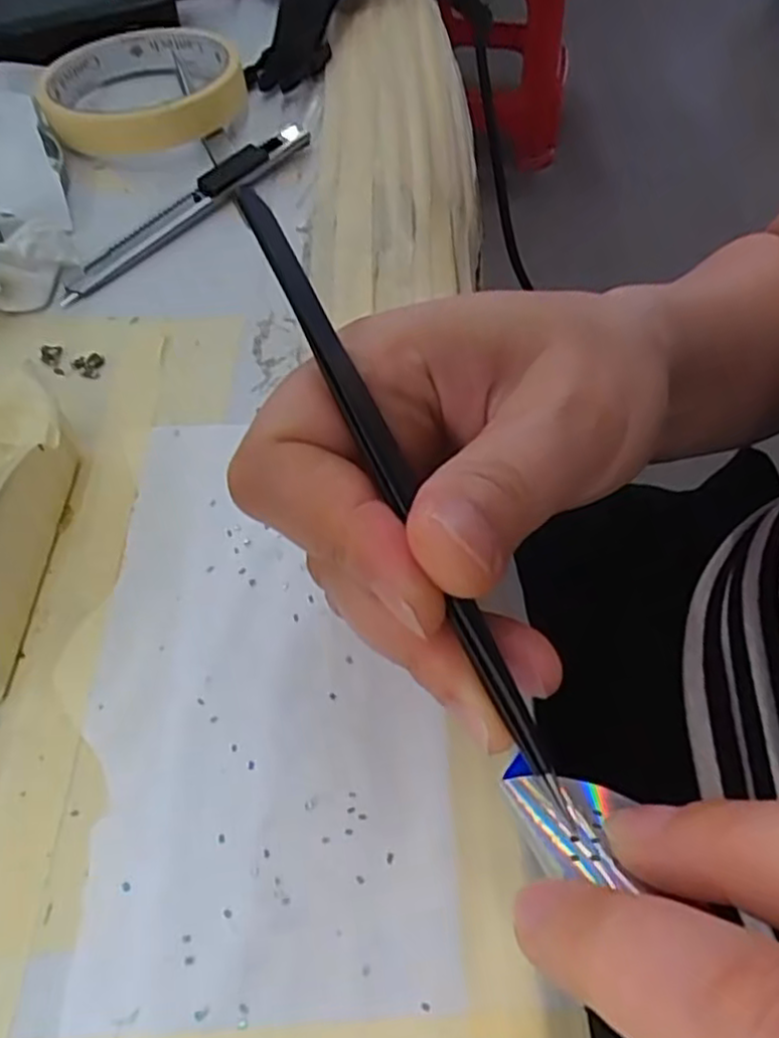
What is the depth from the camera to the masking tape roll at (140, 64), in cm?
32.7
